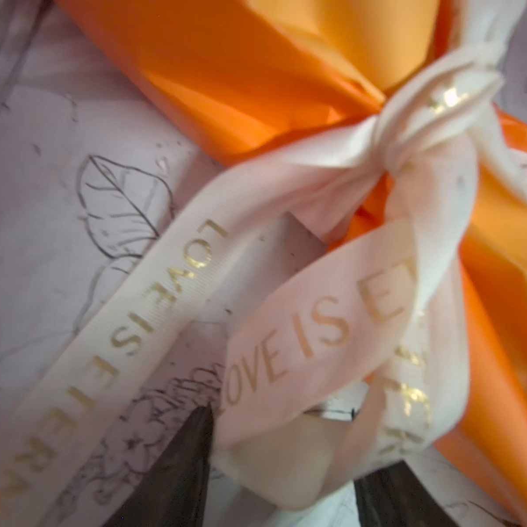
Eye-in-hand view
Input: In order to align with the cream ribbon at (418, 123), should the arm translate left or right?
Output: right
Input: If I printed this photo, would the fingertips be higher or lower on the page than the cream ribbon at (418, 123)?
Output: lower
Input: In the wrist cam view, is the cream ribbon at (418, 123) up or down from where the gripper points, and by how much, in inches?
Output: up: 3 inches
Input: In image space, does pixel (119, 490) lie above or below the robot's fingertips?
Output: below
